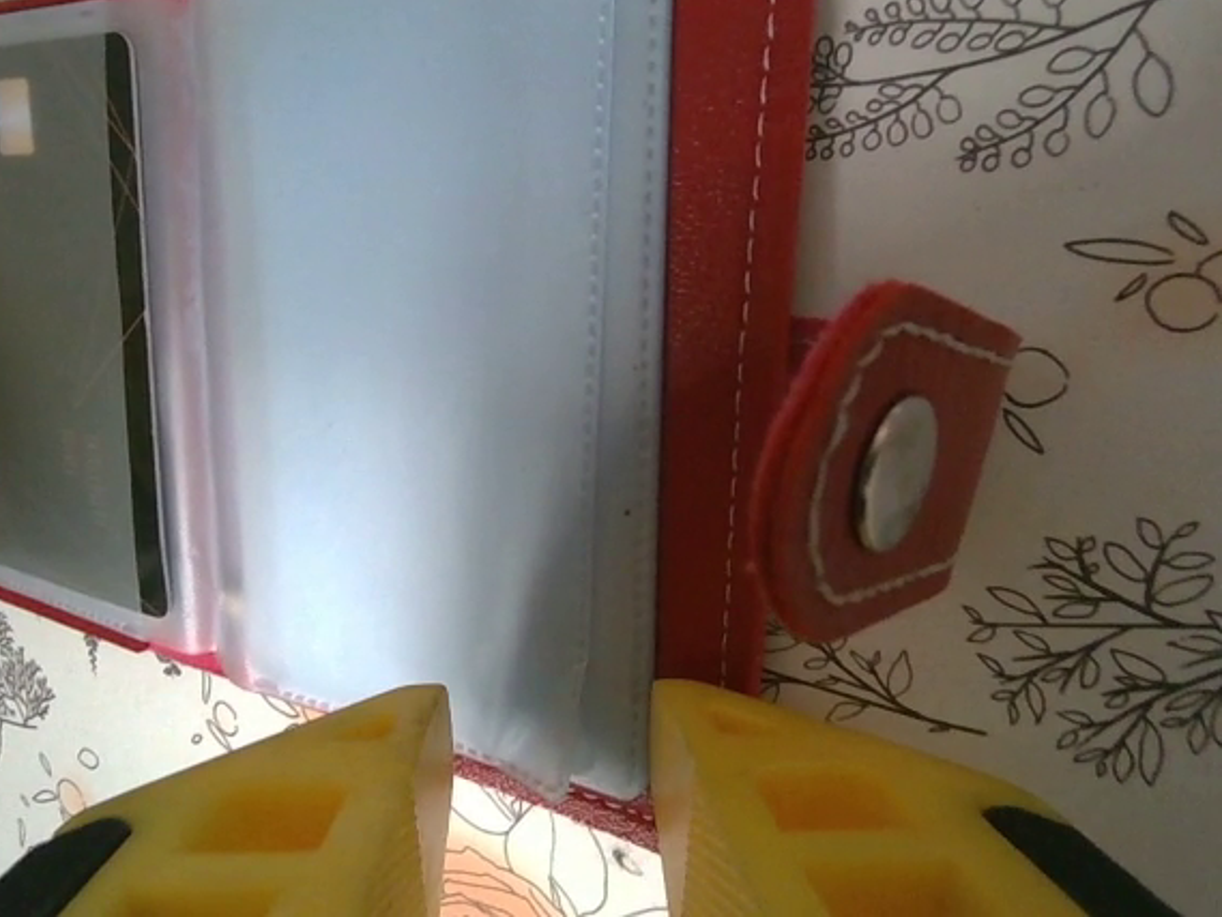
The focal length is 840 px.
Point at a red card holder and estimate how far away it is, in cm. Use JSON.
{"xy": [752, 411], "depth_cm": 8.7}
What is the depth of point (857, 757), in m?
0.07
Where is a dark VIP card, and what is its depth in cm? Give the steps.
Pixel: (26, 132)
Edges: (19, 45), (63, 585)
Span in the image = sqrt((63 - 19)^2 + (585 - 45)^2) = 542 px
Physical span ≈ 9.0 cm
Distance = focal length * physical span / span in the image = 840 * 9.0 / 542 = 13.9 cm
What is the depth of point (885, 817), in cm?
6.7
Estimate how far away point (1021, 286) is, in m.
0.07
